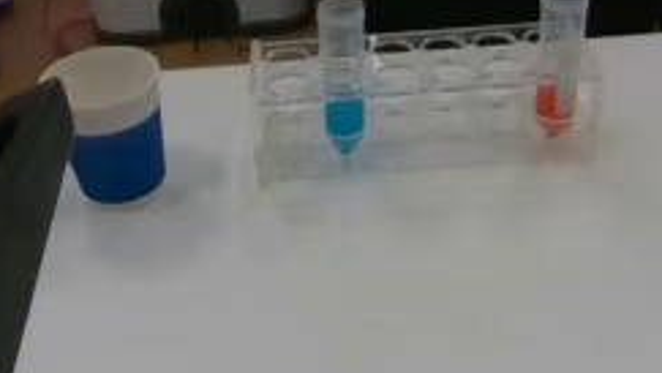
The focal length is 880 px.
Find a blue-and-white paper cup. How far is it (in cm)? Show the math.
Pixel: (104, 77)
Edge pixels: (92, 50), (143, 194)
Apparent span = √((143 - 92)² + (194 - 50)²) = 153 px
Real span ≈ 10.1 cm
Distance = focal length × real span / apparent span = 880 × 10.1 / 153 = 58.1 cm
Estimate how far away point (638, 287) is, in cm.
51.5
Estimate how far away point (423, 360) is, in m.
0.478
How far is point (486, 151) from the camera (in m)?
0.624
